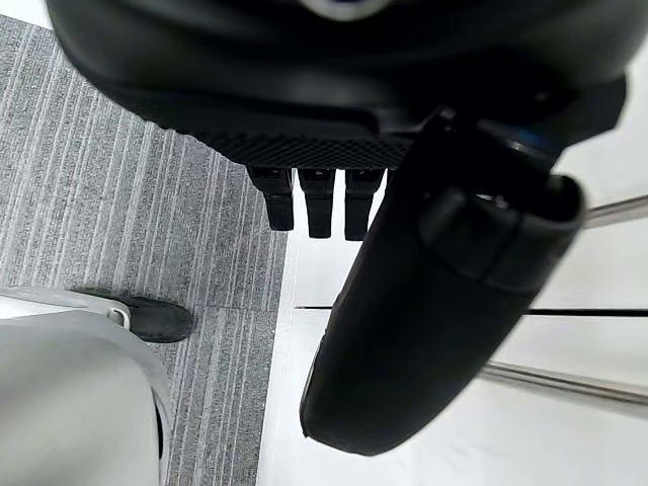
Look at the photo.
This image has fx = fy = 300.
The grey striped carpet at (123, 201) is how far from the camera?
Approximately 51.6 cm

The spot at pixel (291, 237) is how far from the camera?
Approximately 60.4 cm

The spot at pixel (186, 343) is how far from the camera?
Approximately 53.0 cm

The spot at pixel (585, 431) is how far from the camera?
Approximately 12.1 cm

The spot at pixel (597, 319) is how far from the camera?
Approximately 12.4 cm

